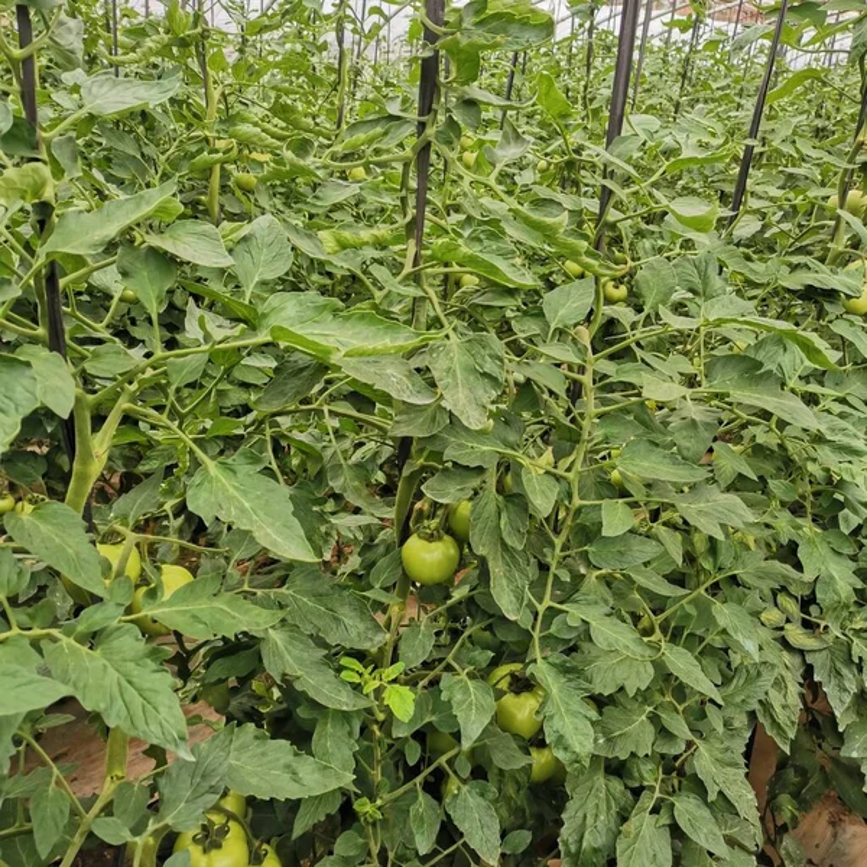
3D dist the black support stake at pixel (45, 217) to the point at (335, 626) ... 0.76 m
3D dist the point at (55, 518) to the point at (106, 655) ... 0.21 m
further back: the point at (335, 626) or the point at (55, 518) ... The point at (335, 626)
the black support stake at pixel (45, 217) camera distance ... 1.67 m
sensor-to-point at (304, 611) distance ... 1.91 m
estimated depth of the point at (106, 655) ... 1.54 m
